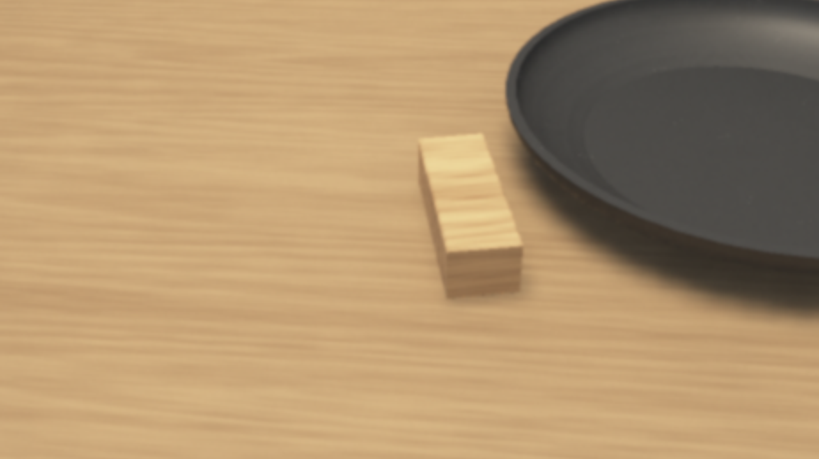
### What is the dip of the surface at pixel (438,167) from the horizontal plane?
Approx. 1°.

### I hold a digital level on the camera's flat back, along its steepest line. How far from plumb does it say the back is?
Approx. 38°.

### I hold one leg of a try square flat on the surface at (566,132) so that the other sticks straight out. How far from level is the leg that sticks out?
Approx. 67°.

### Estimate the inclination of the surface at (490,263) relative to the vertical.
Approx. 0°.

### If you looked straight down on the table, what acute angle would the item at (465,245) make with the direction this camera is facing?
Approx. 7°.

